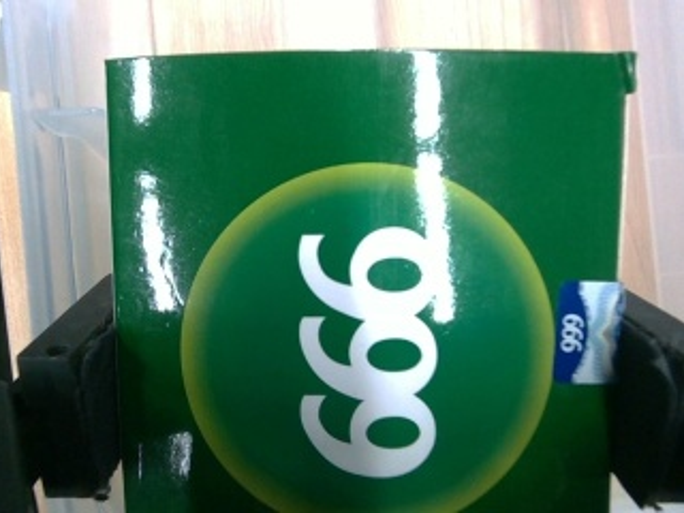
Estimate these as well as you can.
Input: Give an estimate of the distance between the surface at [558, 302] and the glossy green box at [368, 321].
Output: 1.1 inches
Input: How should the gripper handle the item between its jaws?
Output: Hold it by its sides with gentle, even pressure so that it doesn't get crushed or slip.
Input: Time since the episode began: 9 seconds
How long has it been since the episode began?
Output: It has been 9 seconds since the episode began.
Input: How far into the scene is the glossy green box at [368, 321], counting from the camera?
Output: 2.7 inches
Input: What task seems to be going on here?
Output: Picking up or placing a packaged item
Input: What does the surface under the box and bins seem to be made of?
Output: Light-coloured wood or wood laminate
